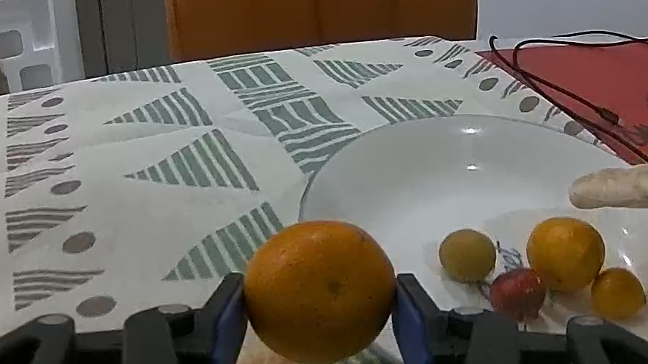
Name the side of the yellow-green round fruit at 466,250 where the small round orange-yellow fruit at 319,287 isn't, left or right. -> right
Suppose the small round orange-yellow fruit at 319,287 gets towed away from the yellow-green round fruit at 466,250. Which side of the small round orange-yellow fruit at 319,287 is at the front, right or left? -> left
